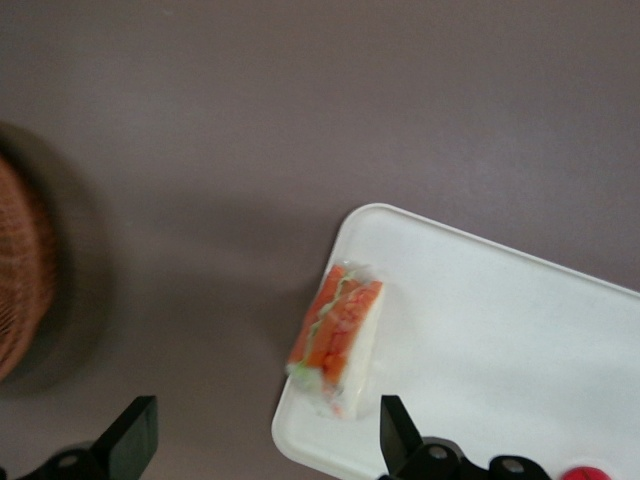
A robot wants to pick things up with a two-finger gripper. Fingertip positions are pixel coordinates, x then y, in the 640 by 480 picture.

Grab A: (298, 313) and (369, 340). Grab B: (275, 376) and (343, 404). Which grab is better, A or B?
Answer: A

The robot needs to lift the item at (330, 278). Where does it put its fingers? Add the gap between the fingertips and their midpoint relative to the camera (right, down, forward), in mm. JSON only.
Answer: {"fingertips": [[296, 316], [366, 349]], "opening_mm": 65, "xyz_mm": [7, 74, 327]}

